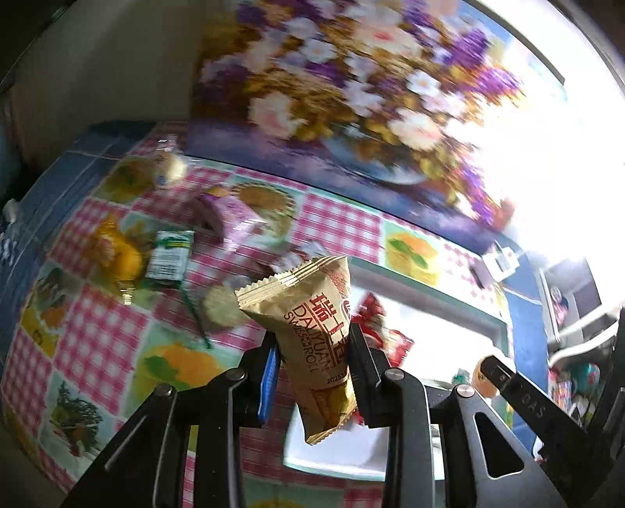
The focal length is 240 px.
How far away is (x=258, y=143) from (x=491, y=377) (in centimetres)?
40.7

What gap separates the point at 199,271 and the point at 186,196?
13.0 cm

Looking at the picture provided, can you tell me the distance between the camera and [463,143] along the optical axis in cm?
26.7

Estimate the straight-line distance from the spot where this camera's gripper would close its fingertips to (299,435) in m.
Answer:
0.140

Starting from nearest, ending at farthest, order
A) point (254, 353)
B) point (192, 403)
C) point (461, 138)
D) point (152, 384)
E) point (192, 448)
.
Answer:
point (192, 403), point (254, 353), point (192, 448), point (152, 384), point (461, 138)

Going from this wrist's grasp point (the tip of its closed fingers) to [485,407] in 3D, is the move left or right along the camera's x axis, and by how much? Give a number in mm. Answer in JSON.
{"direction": "right", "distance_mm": 55}

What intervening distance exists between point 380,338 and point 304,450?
134mm

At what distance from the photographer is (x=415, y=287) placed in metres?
0.283

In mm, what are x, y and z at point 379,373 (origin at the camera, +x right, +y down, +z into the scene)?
(24, 38, 78)

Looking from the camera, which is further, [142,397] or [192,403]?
[142,397]

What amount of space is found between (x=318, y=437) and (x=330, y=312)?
0.080 meters

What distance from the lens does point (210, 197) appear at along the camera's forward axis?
26.7cm

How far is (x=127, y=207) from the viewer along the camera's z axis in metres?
0.273

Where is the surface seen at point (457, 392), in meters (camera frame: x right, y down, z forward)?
(0.048, 0.041, 0.061)

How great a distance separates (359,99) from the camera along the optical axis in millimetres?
261

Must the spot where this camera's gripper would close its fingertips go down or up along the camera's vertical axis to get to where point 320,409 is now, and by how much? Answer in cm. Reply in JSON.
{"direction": "down", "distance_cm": 3.6}

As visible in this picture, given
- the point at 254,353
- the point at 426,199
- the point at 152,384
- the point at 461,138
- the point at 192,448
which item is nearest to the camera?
the point at 254,353

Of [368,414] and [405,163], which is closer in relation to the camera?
[368,414]

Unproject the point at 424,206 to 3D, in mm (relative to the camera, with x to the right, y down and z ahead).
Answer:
(184, -100, 351)

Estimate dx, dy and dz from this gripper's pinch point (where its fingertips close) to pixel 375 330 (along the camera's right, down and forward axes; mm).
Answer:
(61, 23, 85)

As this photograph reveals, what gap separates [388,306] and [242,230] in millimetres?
197

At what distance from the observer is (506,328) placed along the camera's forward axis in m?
0.278

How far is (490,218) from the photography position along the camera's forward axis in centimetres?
33.2

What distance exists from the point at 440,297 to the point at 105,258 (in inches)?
16.09

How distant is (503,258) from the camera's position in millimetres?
332

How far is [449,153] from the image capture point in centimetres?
28.3

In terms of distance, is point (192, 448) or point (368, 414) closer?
point (368, 414)
